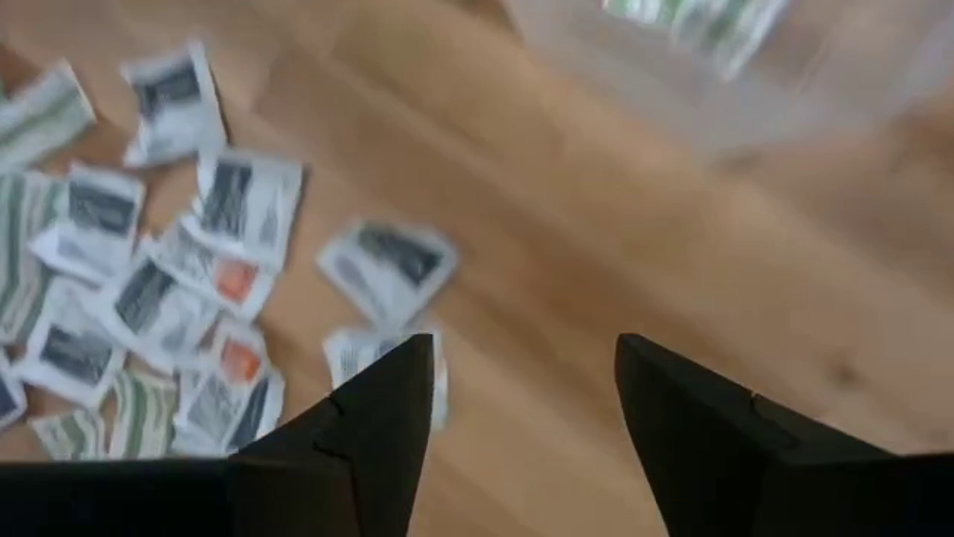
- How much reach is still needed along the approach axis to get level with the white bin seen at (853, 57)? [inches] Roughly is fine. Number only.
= 4
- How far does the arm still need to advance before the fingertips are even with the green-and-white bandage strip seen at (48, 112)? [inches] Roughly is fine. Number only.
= 6
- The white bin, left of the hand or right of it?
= right
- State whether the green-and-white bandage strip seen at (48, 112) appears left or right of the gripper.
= left
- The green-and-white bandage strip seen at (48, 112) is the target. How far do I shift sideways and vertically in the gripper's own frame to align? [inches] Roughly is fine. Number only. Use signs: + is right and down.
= -9, -2
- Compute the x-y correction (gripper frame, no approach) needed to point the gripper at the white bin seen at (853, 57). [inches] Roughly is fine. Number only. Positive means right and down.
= 5, -3
